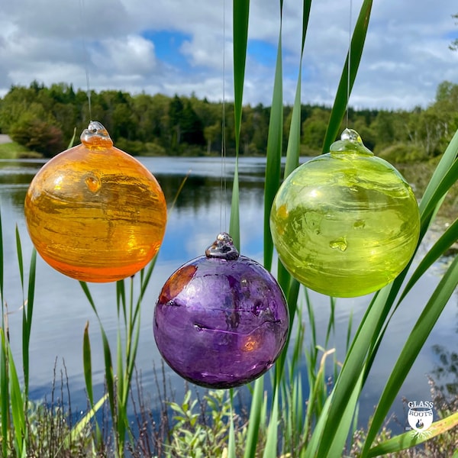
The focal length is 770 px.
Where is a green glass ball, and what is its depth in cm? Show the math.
Location: (345, 220)
Opposite edges: (334, 295), (356, 132)
Size in the image = sqrt((356 - 334)^2 + (295 - 132)^2) = 164 px
Actual size ≈ 11.0 cm
Distance = focal length * actual size / size in the image = 770 * 11.0 / 164 = 51.6 cm
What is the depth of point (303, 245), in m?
0.52
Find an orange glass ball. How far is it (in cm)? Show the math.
Location: (96, 211)
Opposite edges: (73, 147), (119, 278)
Size in the image = sqrt((119 - 73)^2 + (278 - 147)^2) = 139 px
Actual size ≈ 9.9 cm
Distance = focal length * actual size / size in the image = 770 * 9.9 / 139 = 54.8 cm
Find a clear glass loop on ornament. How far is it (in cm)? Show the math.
Location: (349, 144)
Opposite edges: (332, 143), (373, 153)
Size in the image = sqrt((373 - 332)^2 + (153 - 143)^2) = 42 px
Actual size ≈ 2.9 cm
Distance = focal length * actual size / size in the image = 770 * 2.9 / 42 = 53.2 cm
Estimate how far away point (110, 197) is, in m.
0.55
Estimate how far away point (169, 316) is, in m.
0.51
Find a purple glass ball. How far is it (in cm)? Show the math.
Location: (220, 318)
Opposite edges: (213, 387), (230, 237)
Size in the image = sqrt((230 - 213)^2 + (387 - 237)^2) = 151 px
Actual size ≈ 10.0 cm
Distance = focal length * actual size / size in the image = 770 * 10.0 / 151 = 51.0 cm
